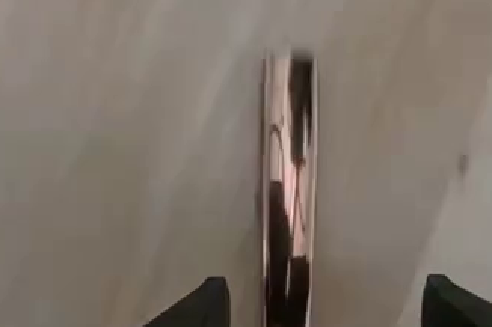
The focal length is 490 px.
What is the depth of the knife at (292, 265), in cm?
12.5
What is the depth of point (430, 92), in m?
0.14
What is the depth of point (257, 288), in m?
0.13
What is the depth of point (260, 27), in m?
0.13
